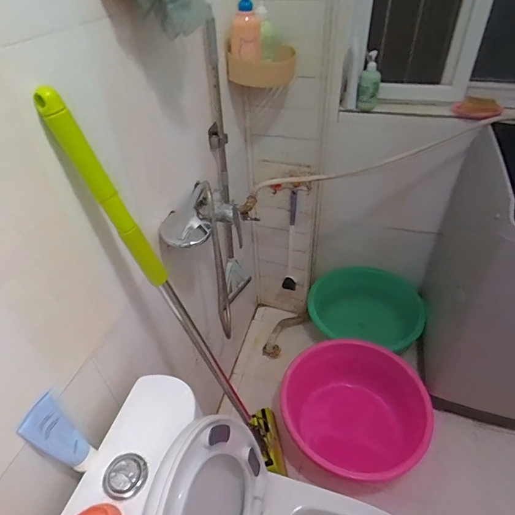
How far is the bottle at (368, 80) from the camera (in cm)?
128.7
